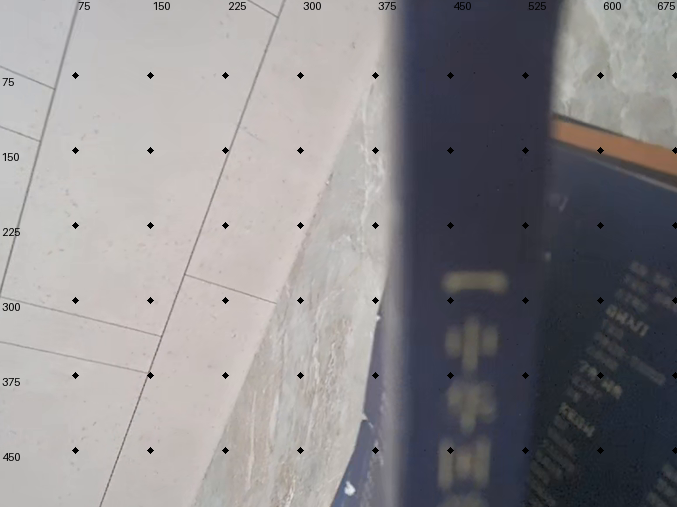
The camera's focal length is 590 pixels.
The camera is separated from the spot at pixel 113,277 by 51 centimeters.
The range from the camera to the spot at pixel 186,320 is 54 centimeters.
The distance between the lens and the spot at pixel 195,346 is 54 centimeters.
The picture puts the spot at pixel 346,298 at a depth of 41 centimeters.
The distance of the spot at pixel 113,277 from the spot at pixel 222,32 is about 20 centimeters.
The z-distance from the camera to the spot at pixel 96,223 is 49 centimeters.
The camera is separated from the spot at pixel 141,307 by 52 centimeters.
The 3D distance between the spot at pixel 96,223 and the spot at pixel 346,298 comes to 21 centimeters.
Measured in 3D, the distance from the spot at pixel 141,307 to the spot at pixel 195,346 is 6 centimeters.
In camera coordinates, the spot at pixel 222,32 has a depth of 47 centimeters.
